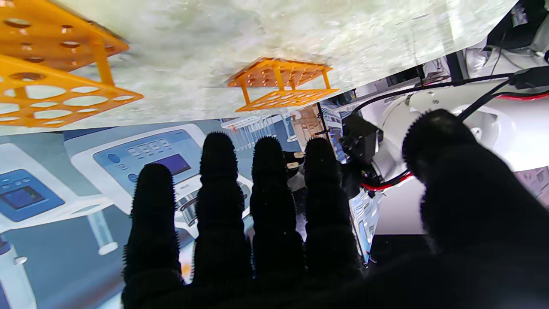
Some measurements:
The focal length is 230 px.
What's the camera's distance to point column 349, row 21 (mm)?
304 mm
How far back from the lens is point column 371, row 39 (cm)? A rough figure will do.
39 cm
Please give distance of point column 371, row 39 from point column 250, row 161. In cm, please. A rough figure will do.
80 cm
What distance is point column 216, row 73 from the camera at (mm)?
355 mm
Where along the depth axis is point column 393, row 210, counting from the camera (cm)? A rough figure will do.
381 cm
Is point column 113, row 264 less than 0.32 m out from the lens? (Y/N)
N
